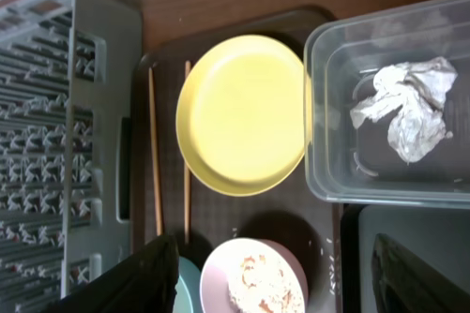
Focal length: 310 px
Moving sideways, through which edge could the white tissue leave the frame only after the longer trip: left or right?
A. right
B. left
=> B
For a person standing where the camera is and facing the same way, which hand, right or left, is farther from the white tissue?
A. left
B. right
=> A
